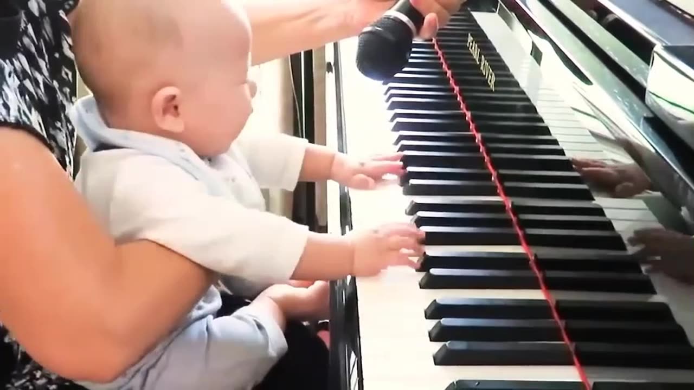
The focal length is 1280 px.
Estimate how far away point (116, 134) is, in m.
0.517
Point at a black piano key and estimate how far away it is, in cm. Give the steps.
Location: (545, 310)
Edges: (426, 308), (672, 312)
Size in pixels = sqrt((672 - 426)^2 + (312 - 308)^2) = 246 px
Real size: about 9.3 cm
Distance from the camera = focal length * real size / size in pixels = 1280 * 9.3 / 246 = 48.4 cm
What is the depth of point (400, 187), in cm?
58.4
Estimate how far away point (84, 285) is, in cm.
44.5
